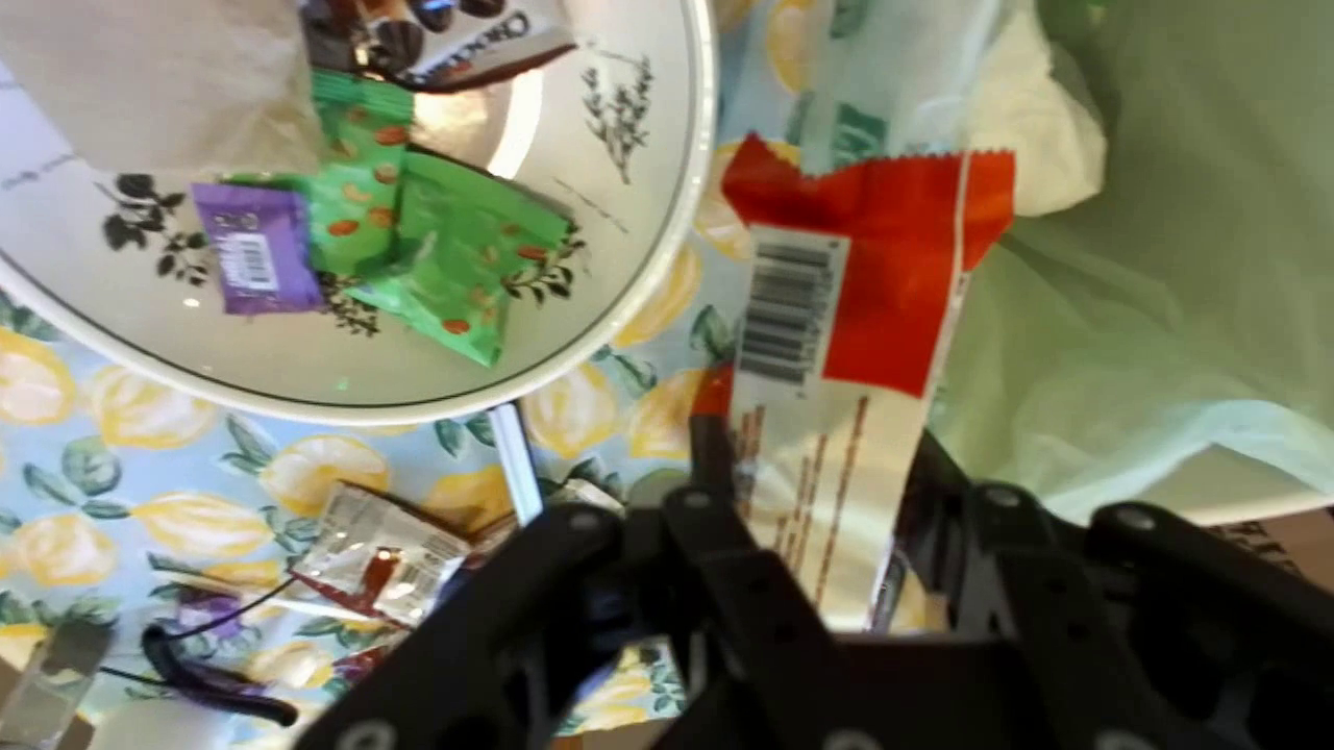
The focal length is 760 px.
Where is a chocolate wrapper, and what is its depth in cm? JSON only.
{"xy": [500, 41], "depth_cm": 33.0}
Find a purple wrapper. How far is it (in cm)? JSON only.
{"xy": [249, 249], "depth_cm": 36.9}
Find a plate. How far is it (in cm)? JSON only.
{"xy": [126, 323], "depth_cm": 36.8}
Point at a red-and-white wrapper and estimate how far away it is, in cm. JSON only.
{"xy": [896, 272], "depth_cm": 13.6}
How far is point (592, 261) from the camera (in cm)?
38.3
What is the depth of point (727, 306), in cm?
45.8
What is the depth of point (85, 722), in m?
0.687
